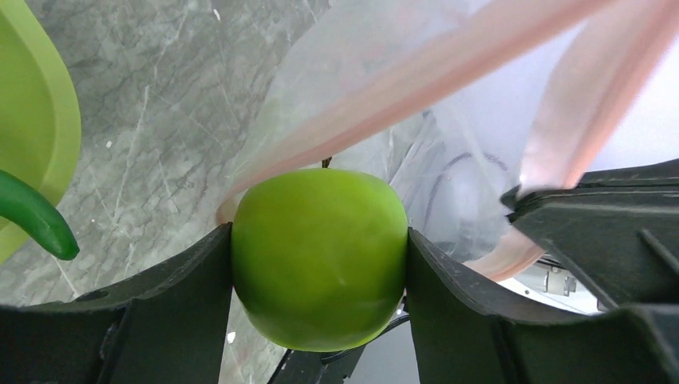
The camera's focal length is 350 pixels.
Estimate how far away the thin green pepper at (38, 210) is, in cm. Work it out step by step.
Physical size ≈ 1.2 cm
Edge pixels: (24, 230), (47, 200)
Size in the image = √((47 - 24)² + (230 - 200)²) = 38 px
Distance = focal length × physical size / size in the image = 350 × 1.2 / 38 = 11.1 cm
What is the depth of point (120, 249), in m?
0.223
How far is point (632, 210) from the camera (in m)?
0.095
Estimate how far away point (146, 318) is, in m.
0.068
